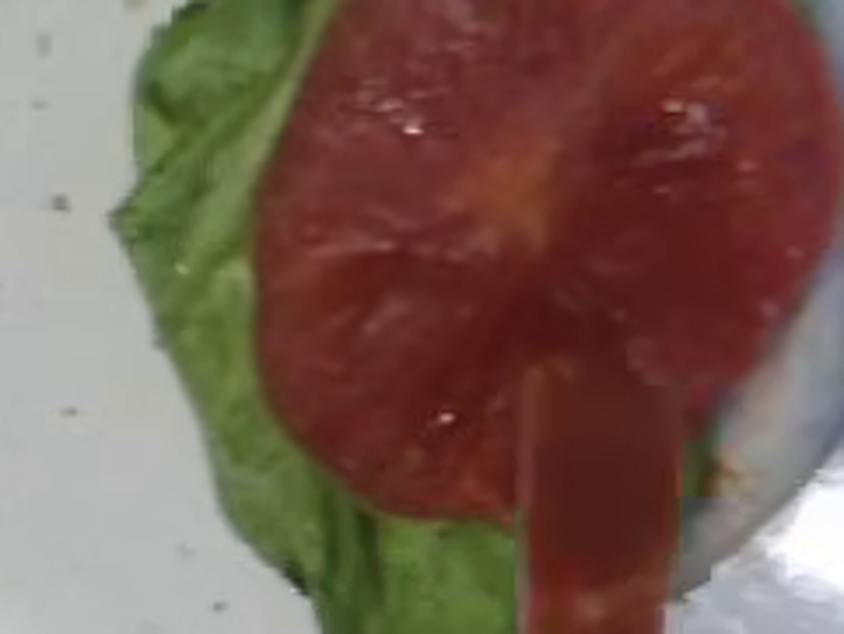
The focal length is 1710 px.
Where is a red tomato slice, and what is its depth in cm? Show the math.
Pixel: (565, 141)
Edge pixels: (303, 94), (762, 349)
Apparent size = sqrt((762 - 303)^2 + (349 - 94)^2) = 525 px
True size: about 6.2 cm
Distance = focal length * true size / apparent size = 1710 * 6.2 / 525 = 20.2 cm
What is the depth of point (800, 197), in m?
0.195
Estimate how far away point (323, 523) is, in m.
0.228
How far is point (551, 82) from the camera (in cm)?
19.4
